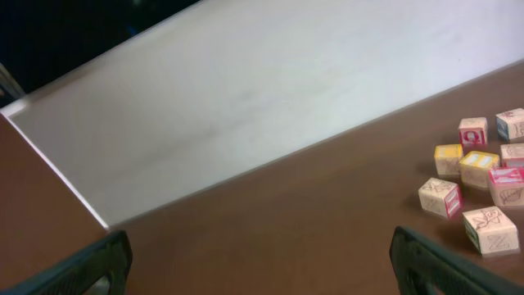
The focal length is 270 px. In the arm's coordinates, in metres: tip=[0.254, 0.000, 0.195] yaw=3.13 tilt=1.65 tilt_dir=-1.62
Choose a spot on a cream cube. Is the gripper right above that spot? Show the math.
Cream cube: pixel (492, 232)
Going straight down, the gripper lands: below the image
Offset right in the image ≈ 0.157 m
Offset up in the image ≈ 0.122 m
Image right, in the arm's axes = (cos(yaw), sin(yaw)) = (cos(3.13), sin(3.13)) = (-1.000, 0.012)
Image up, in the arm's axes = (-sin(yaw), cos(yaw)) = (-0.012, -1.000)
Move = offset right × image right + offset up × image up = 0.157 × (-1.000, 0.012) + 0.122 × (-0.012, -1.000) = (-0.158, -0.120) m
New position = tip + move = (0.254, 0.000) + (-0.158, -0.120) = (0.096, -0.120) m
Distance to move = √((-0.158)² + (-0.120)²) = 0.198 m
Lined up (within 0.02 m)? 0.198 ≥ 0.02, so no
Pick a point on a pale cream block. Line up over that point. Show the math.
Pale cream block: pixel (473, 125)
Going straight down, the gripper lands: below the image
Offset right in the image ≈ 0.267 m
Offset up in the image ≈ 0.296 m
Image right, in the arm's axes = (cos(yaw), sin(yaw)) = (cos(3.13), sin(3.13)) = (-1.000, 0.012)
Image up, in the arm's axes = (-sin(yaw), cos(yaw)) = (-0.012, -1.000)
Move = offset right × image right + offset up × image up = 0.267 × (-1.000, 0.012) + 0.296 × (-0.012, -1.000) = (-0.271, -0.293) m
New position = tip + move = (0.254, 0.000) + (-0.271, -0.293) = (-0.017, -0.293) m
Distance to move = √((-0.271)² + (-0.293)²) = 0.399 m
Lined up already (within 0.02 m)? 0.399 ≥ 0.02, so no
